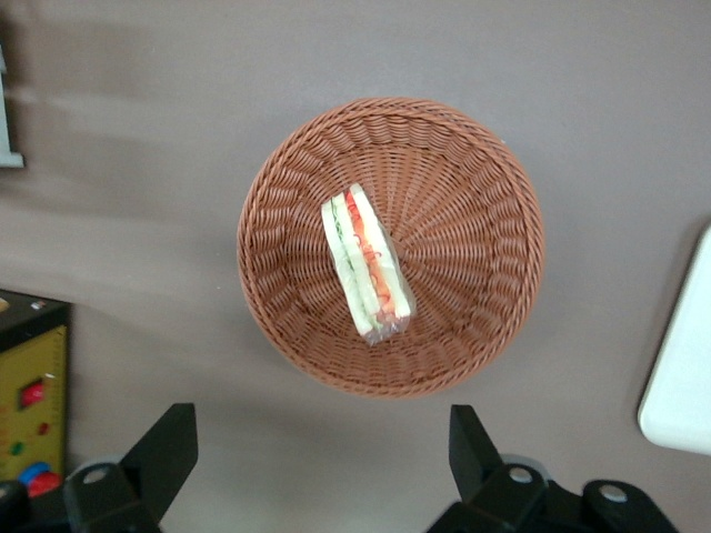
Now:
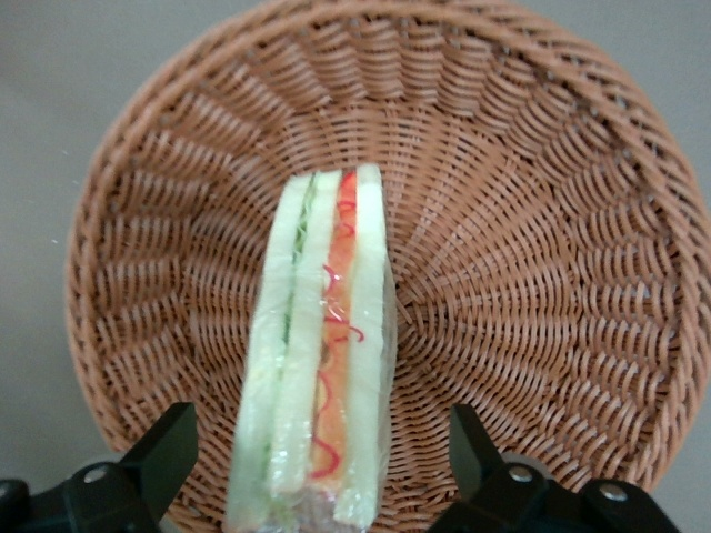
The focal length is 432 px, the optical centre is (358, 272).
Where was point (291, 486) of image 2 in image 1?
[376, 311]
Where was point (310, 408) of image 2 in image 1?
[371, 286]
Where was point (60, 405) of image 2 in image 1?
[252, 372]
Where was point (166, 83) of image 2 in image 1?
[256, 190]
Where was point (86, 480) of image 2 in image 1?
on the gripper
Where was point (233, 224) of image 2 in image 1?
[303, 239]
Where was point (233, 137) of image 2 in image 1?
[287, 198]
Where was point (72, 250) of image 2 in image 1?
[242, 279]
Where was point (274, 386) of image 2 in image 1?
[355, 284]
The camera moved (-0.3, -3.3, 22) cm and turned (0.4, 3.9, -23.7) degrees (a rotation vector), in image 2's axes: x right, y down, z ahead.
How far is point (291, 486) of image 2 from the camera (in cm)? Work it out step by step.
Same point in image 1: (376, 311)
Lens distortion: small
Corrected for the turn = (376, 311) rotated by (-0.4, -3.9, 23.7) degrees = (330, 312)
Disparity in y = 312 - 486 = -174 px
Pixels from centre = 312 - 272 = 40 px
Depth = (focal length × move down - pixels from centre × move ahead) / disparity = (432 × (-3.3) - 40 × 22) / (-174) = (-1425.6 - 880) / (-174) = -2305.6 / (-174) = 13.3 cm
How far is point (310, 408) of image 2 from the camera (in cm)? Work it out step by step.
Same point in image 1: (371, 286)
Lens distortion: small
Corrected for the turn = (371, 286) rotated by (-0.4, -3.9, 23.7) degrees = (335, 287)
Disparity in y = 287 - 408 = -121 px
Pixels from centre = 287 - 272 = 15 px
Depth = (focal length × move down - pixels from centre × move ahead) / disparity = (432 × (-3.3) - 15 × 22) / (-121) = (-1425.6 - 330) / (-121) = -1755.6 / (-121) = 14.5 cm
